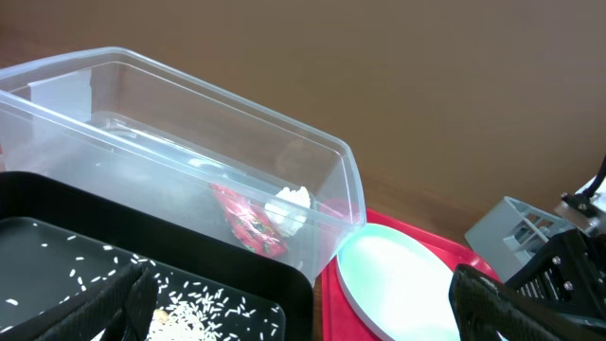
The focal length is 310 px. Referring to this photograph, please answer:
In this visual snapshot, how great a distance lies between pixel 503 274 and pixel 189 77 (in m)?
0.534

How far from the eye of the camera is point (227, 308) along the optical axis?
262 mm

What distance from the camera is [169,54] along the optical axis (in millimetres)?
548

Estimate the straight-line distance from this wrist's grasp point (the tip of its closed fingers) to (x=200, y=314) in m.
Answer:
0.192

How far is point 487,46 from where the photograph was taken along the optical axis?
0.541 meters

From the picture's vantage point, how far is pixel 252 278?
0.277 metres

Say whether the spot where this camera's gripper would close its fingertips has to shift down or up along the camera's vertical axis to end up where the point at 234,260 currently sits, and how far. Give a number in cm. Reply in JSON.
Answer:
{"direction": "down", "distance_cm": 4.4}

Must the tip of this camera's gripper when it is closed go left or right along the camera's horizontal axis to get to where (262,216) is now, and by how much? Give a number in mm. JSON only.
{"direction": "left", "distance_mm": 34}

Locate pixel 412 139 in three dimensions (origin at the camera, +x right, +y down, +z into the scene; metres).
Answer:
(0.222, -0.065, 0.631)

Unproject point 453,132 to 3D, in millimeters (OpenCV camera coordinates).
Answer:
(303, -80, 622)

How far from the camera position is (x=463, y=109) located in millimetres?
598

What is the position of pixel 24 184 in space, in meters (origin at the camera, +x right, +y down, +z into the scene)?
(-0.223, 0.010, 0.242)

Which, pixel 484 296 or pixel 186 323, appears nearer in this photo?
pixel 484 296

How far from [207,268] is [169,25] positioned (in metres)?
0.446

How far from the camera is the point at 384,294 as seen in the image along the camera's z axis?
1.144ft

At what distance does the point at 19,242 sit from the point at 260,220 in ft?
0.610

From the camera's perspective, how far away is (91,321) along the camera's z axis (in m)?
0.068

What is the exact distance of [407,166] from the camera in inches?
26.05

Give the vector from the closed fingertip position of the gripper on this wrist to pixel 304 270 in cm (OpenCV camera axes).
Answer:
(0.1, 5.9, 19.4)

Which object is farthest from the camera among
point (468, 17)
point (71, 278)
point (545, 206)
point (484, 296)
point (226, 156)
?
point (545, 206)

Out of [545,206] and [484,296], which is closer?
[484,296]

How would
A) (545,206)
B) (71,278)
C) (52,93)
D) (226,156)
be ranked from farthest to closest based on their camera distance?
(545,206), (226,156), (52,93), (71,278)

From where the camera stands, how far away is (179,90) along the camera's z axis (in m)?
0.383

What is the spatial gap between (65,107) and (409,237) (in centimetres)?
44.1

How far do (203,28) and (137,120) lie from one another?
0.724ft

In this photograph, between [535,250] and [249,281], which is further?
[535,250]
